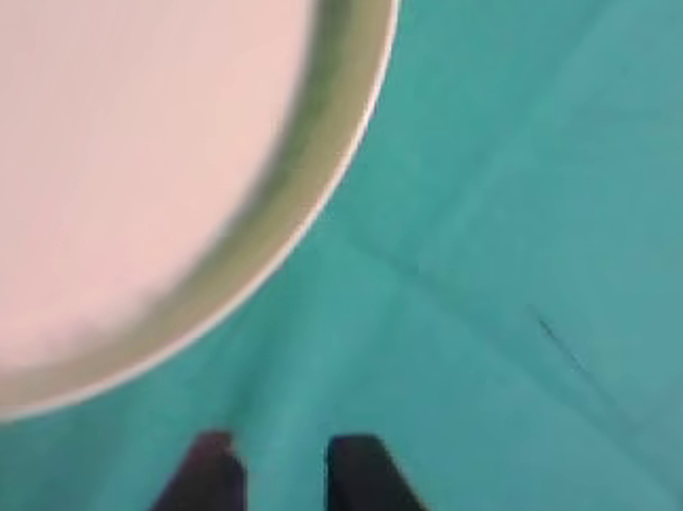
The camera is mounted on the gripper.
depth of point (358, 343)
In centimeters, please. No need to be exact. Just the number.
=> 24
How far does point (402, 450) lie from the point of view of this shot? In centimeters, please. No need to be exact. Just the number.
=> 24
distance camera point (250, 245)
In centimeters, please. No need to be exact. Just the number.
=> 23
Can you measure point (250, 245) to point (151, 148)? In centimeters, please. No need to be exact. Just the number.
=> 3
